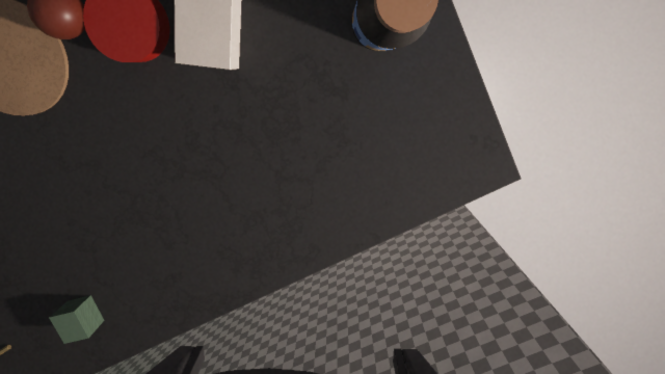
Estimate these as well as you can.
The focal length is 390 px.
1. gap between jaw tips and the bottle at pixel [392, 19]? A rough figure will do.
157 millimetres.
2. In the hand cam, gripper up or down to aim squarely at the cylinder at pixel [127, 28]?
Up.
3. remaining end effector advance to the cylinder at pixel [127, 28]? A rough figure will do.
221 millimetres.
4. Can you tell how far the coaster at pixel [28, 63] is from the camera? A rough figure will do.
327 millimetres.
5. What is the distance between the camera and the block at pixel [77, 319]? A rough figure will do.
378 millimetres.
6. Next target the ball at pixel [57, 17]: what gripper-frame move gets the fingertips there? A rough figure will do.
Left by 191 millimetres, up by 123 millimetres, forward by 206 millimetres.
